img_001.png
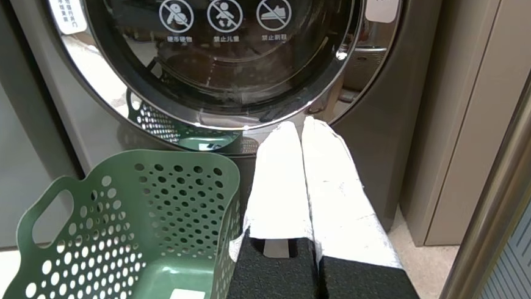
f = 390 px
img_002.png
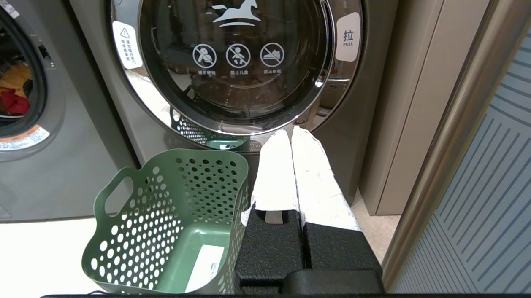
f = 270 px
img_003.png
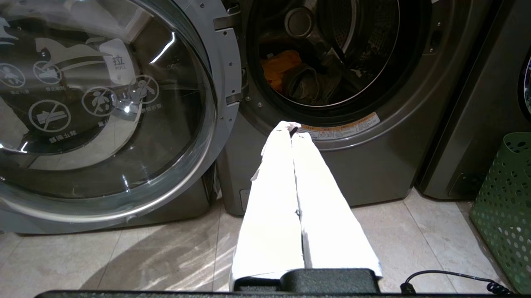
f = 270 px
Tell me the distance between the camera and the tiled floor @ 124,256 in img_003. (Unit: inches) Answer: I'd say 33.6 inches.
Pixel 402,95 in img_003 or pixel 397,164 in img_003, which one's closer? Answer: Pixel 402,95 in img_003, it seems.
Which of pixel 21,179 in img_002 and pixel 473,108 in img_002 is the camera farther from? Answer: Pixel 21,179 in img_002.
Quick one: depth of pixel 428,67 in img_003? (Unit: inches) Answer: Pixel 428,67 in img_003 sits about 27.3 inches away.
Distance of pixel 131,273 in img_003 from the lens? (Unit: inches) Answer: About 31.9 inches from the camera.
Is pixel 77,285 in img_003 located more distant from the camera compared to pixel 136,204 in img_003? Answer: yep
